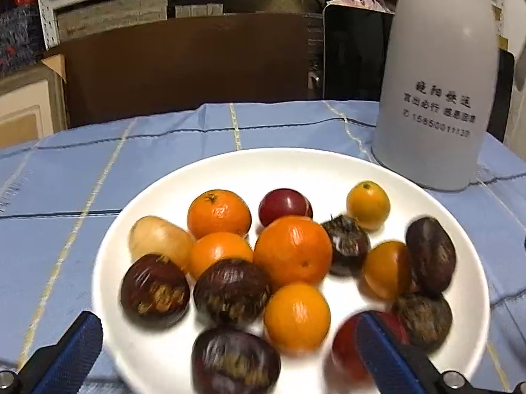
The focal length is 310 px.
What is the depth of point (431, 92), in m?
0.237
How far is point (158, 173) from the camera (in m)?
0.330
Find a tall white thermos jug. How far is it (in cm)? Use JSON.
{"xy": [439, 81], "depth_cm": 22.6}
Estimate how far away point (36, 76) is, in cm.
81.0
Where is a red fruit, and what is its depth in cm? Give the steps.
Position in the image: (282, 202)
Opposite edges: (258, 210), (308, 200)
Size in the image = sqrt((308 - 258)^2 + (210 - 200)^2) = 51 px
Actual size ≈ 3.6 cm
Distance from the camera = focal length * actual size / size in the image = 310 * 3.6 / 51 = 21.9 cm
